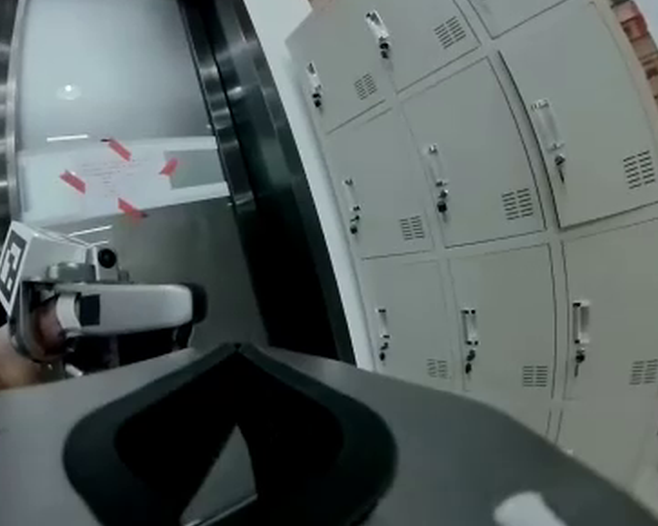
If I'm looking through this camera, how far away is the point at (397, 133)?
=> ~758 mm
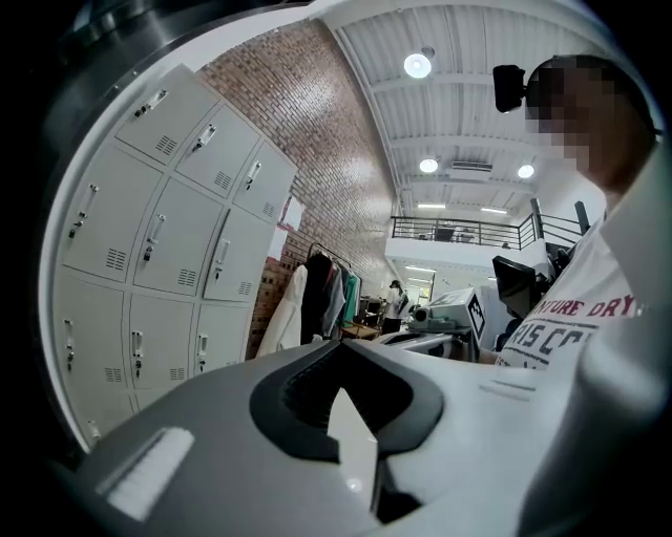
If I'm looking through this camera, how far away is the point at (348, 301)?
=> ~1937 mm
